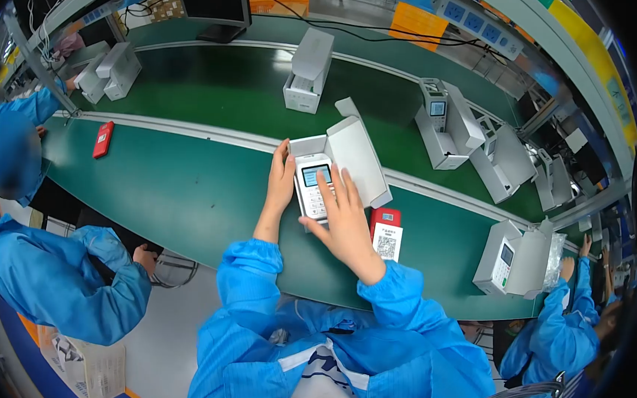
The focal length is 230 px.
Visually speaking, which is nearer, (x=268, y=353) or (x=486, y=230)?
(x=268, y=353)

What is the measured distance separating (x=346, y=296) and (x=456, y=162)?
443 millimetres

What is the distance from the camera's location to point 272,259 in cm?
38.5

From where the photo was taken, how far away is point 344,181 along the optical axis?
38.3 cm

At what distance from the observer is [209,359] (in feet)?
0.706

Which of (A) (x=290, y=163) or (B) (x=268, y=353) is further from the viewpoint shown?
(A) (x=290, y=163)

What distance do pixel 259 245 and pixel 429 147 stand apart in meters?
0.511

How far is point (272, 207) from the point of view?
0.419 m

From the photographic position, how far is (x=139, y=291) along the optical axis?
1.351ft

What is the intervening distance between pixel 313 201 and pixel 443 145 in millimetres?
394

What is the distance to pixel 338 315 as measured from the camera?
1.524ft

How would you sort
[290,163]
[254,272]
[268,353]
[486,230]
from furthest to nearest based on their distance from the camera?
[486,230] → [290,163] → [254,272] → [268,353]

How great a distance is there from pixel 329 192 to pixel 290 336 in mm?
360

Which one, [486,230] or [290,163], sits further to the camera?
[486,230]

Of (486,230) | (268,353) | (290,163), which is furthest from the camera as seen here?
(486,230)

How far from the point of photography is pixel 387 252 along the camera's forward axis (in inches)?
18.24

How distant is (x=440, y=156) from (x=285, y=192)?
0.403 m

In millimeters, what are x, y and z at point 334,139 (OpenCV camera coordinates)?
(34, -123, 465)

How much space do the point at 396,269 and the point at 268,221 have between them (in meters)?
0.245

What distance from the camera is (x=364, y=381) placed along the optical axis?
0.180 m

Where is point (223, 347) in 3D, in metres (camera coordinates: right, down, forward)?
(-0.119, 0.196, 0.234)

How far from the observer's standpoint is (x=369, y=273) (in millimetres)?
342

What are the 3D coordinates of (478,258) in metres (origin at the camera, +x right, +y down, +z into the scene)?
(0.442, 0.161, 0.501)
